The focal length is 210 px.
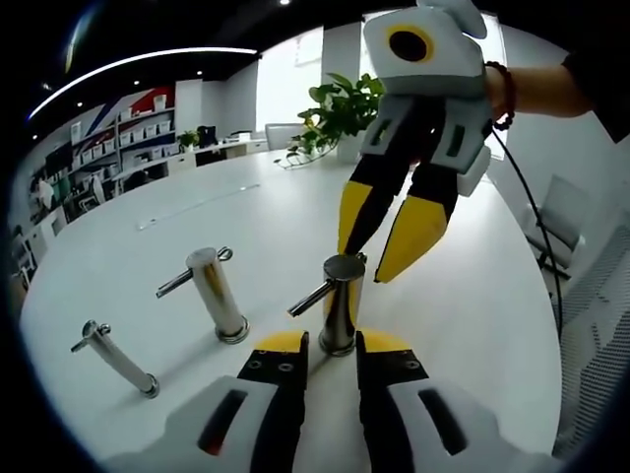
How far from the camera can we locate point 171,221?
0.287 meters

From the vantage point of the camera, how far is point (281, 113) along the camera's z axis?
3140 mm

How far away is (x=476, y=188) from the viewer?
58.9 centimetres

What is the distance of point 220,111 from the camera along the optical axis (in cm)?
410.9

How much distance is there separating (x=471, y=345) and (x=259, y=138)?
14.384ft

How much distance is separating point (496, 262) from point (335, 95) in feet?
2.471

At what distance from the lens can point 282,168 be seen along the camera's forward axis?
0.634 metres

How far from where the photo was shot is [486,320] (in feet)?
0.433

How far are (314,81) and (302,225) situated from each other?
3254mm

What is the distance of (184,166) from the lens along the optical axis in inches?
83.10

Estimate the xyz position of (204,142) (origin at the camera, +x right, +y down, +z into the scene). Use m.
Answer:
(-2.068, -1.636, 2.784)

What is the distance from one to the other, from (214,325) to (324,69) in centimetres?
315.4

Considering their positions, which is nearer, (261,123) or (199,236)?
(199,236)

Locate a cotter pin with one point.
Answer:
(309, 299)

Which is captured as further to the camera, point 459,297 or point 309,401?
point 459,297

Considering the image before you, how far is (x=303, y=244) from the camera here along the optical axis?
235 mm

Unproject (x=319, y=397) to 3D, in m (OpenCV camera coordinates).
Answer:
(-0.004, 0.089, 0.093)

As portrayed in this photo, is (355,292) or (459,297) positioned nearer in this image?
(355,292)
